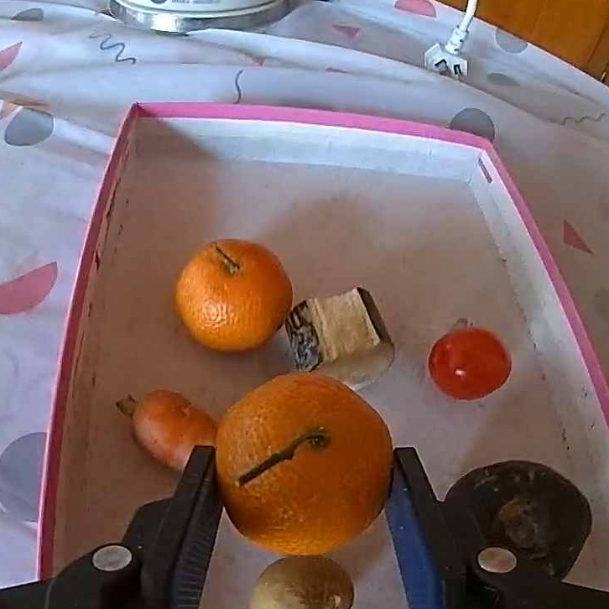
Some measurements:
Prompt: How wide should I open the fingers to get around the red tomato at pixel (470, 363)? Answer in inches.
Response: 1.1 in, roughly.

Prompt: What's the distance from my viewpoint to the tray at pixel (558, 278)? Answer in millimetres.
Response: Depth: 202 mm.

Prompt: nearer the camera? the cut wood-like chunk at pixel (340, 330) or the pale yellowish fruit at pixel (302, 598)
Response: That's the pale yellowish fruit.

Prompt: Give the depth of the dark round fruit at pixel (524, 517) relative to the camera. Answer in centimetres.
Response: It's 14.0 cm away.

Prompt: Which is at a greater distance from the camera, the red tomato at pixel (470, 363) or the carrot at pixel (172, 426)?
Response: The red tomato, it's more distant.

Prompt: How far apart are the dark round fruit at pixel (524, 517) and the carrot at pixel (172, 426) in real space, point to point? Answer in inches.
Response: 4.3 in or so.

